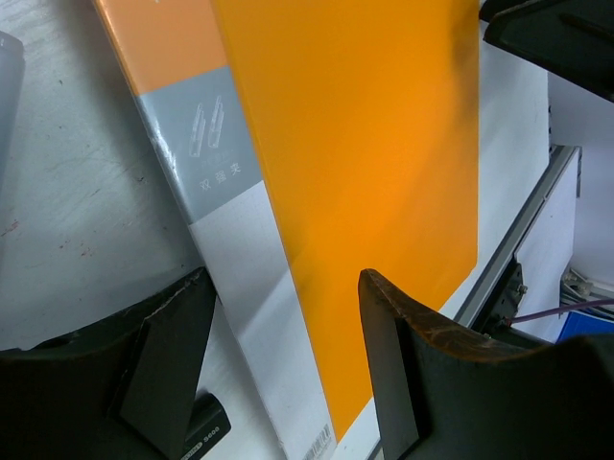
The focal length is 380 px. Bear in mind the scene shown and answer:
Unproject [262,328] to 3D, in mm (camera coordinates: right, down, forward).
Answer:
(-16, 41, 164)

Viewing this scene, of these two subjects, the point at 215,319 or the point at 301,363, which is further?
the point at 301,363

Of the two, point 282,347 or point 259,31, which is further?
point 282,347

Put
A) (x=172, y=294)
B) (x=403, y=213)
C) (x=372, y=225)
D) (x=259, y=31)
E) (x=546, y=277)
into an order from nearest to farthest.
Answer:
(x=172, y=294)
(x=259, y=31)
(x=372, y=225)
(x=403, y=213)
(x=546, y=277)

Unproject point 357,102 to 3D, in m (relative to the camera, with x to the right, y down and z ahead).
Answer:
(0.028, -0.064, 0.182)

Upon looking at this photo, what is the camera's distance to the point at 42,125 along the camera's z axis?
10.7 cm

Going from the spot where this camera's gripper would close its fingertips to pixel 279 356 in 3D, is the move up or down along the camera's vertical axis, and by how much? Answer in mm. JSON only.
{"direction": "down", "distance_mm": 41}

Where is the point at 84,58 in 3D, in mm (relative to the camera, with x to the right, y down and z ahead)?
(-64, -52, 110)

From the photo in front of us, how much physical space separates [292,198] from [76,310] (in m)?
0.092

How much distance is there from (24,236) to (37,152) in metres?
0.025

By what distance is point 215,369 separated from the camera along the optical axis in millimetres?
173

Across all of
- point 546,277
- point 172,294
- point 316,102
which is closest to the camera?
point 172,294

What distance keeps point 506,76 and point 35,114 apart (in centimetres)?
32.1

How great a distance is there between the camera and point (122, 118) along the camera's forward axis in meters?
0.121

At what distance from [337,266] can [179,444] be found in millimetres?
114

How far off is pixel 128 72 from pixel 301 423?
18.2 cm

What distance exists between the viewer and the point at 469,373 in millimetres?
50

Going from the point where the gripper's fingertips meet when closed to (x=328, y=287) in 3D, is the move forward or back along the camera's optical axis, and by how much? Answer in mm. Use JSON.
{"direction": "forward", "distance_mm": 47}

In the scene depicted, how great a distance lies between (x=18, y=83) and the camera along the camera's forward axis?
100 mm

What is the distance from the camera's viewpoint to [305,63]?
0.155 metres

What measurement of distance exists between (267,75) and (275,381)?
0.444ft

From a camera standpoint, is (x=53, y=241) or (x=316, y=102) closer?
(x=53, y=241)

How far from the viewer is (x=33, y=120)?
0.105 m

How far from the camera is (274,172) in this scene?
15.6 centimetres

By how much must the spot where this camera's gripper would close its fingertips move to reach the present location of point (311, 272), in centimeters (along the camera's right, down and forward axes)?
(1.1, 0.2, 3.5)

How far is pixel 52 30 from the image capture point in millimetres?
104

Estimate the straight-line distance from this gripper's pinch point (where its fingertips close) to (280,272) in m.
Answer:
0.014
